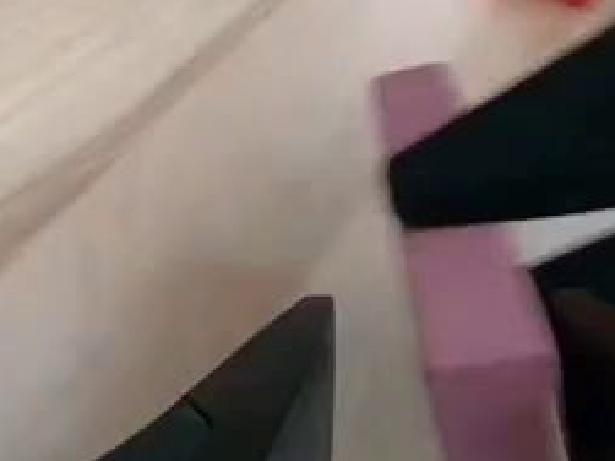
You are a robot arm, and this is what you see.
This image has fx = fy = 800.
> Report the depth value at the point at (40, 415).
~13.9 centimetres
> Report the depth value at the point at (270, 3).
~20.2 centimetres
> Report the depth value at the point at (233, 400).
~7.4 centimetres
> Report the depth value at the point at (20, 386).
~13.9 centimetres
> Report the depth value at the point at (11, 266).
~14.6 centimetres
